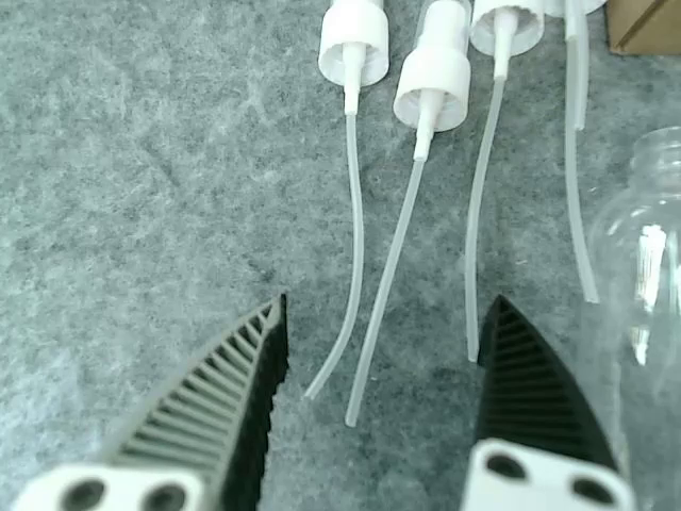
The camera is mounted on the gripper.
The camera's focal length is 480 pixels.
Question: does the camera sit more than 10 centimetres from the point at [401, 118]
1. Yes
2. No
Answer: 1. Yes

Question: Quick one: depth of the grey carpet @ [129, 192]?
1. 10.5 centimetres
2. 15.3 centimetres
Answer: 2. 15.3 centimetres

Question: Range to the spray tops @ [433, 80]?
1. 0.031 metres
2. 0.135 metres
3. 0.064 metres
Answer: 2. 0.135 metres

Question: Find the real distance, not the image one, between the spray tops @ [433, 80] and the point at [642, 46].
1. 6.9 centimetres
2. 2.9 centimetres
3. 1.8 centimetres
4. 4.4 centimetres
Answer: 1. 6.9 centimetres

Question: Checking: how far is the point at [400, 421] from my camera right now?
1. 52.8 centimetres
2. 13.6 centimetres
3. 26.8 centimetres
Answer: 2. 13.6 centimetres

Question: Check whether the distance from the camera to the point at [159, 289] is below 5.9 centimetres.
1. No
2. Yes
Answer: 1. No

